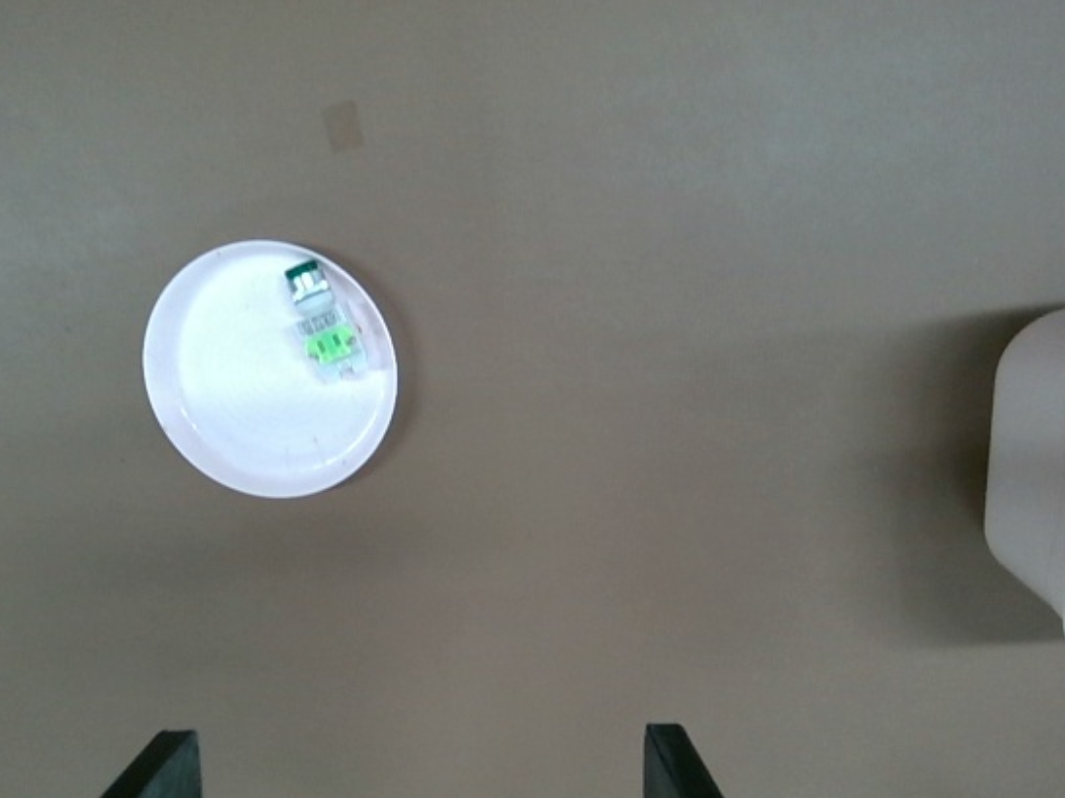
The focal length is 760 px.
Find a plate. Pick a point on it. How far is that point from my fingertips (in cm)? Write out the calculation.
Where the fingertips would meet: pixel (428, 743), depth: about 16.4 cm
Plate: pixel (242, 401), depth: about 56.4 cm
Forward = object depth - fingertip depth = 56.4 - 16.4 = 40.0 cm
Right of the fingertips: about -16.4 cm
Down from the fingertips: about -10.4 cm
Total distance = sqrt(forward^2 + right^2 + down^2) = sqrt(40.0^2 + (-16.4)^2 + (-10.4)^2) = 44.5 cm
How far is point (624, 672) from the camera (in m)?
0.609
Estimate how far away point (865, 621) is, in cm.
58.6
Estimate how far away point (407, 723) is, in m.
0.633
